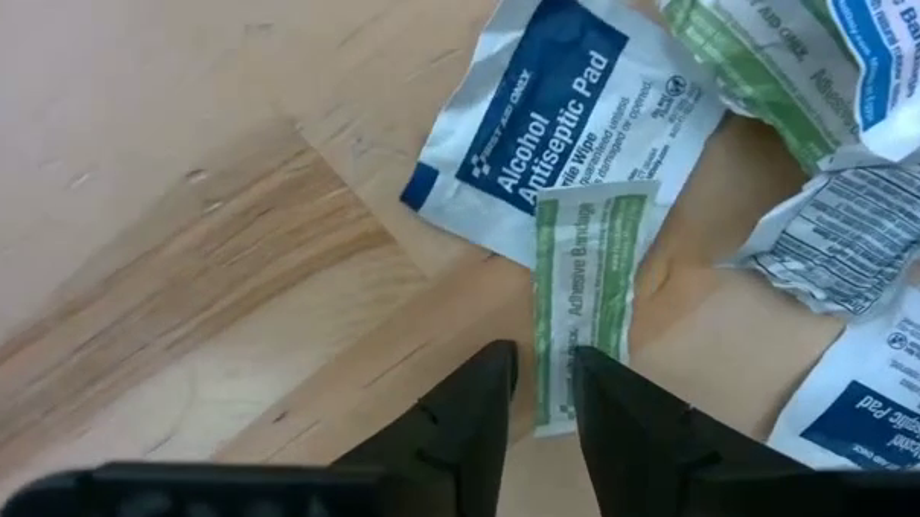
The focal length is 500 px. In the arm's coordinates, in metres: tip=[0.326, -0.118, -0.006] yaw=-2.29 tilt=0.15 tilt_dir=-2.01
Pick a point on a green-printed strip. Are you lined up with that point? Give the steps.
Green-printed strip: pixel (581, 282)
Going straight down, the gripper lands at: (531, 366)
Gap right in the picture ≈ 0.008 m
Gap up in the picture ≈ 0.021 m
Picture right, in the arm's axes = (cos(yaw), sin(yaw)) = (cos(-2.29), sin(-2.29)) = (-0.659, -0.752)
Picture up, in the arm's axes = (-sin(yaw), cos(yaw)) = (0.752, -0.659)
Move = gap right * picture right + gap up * picture up = 0.008 * (-0.659, -0.752) + 0.021 * (0.752, -0.659) = (0.011, -0.020) m
Target = tip + move = (0.326, -0.118) + (0.011, -0.020) = (0.337, -0.138) m
Distance to move = sqrt(0.011^2 + (-0.020)^2) = 0.023 m
Lined up (within 0.02 m)? 0.023 >= 0.02, so no
